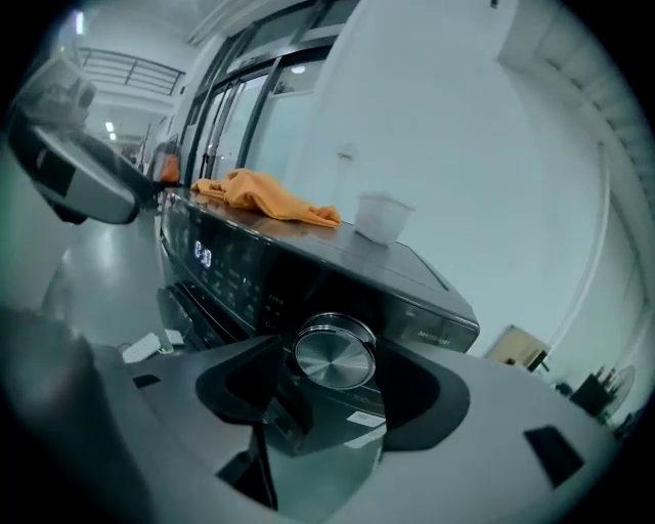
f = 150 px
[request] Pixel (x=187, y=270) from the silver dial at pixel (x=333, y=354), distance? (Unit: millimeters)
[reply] About 232mm.
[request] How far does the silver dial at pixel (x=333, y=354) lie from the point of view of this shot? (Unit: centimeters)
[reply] Roughly 10.1cm.
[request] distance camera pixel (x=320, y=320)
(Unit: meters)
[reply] That's 0.107m.
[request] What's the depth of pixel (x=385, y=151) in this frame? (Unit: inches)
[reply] Approximately 27.6in.
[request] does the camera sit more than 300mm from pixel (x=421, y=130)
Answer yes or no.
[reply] Yes
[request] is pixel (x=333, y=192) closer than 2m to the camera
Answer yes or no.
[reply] Yes
